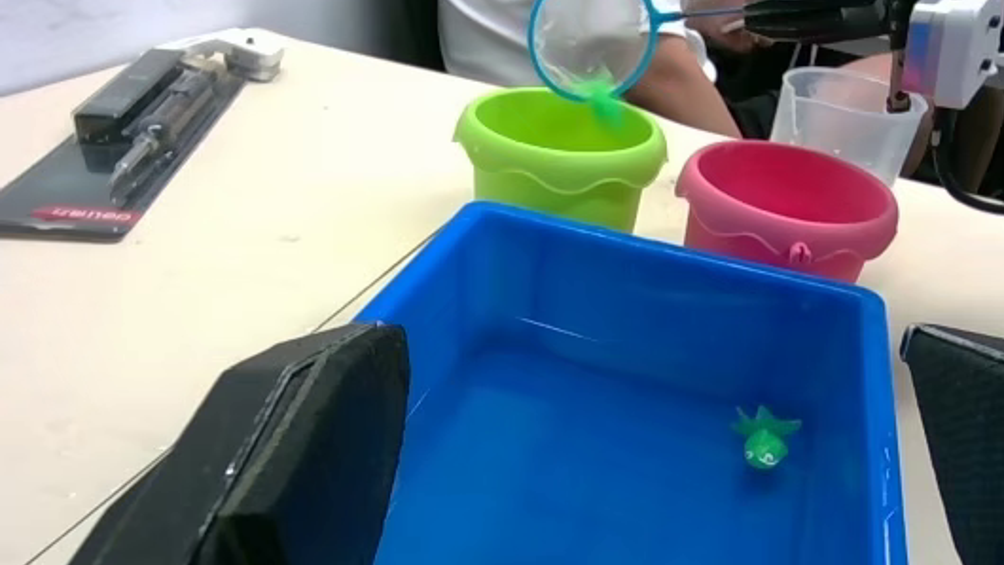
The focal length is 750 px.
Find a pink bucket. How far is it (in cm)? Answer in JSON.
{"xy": [823, 228], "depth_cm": 33.9}
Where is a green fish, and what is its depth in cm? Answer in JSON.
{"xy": [764, 433], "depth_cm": 32.2}
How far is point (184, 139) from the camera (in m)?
0.544
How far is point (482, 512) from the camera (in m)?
0.281
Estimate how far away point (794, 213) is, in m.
0.420
